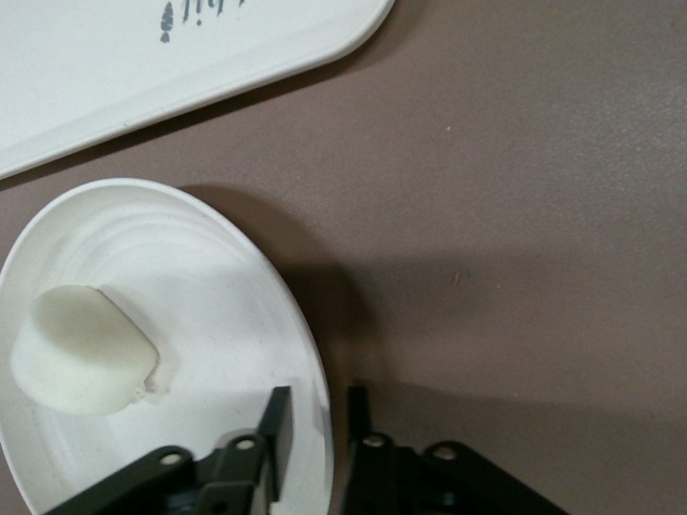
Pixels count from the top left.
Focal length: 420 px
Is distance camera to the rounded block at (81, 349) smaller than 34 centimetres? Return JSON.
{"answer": true}

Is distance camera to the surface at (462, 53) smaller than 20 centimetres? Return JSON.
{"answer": true}

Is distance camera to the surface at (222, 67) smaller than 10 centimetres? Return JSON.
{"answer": false}

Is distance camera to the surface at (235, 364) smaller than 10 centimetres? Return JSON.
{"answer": false}

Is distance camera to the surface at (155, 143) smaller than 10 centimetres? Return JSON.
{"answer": false}

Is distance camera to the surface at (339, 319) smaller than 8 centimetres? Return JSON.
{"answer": false}

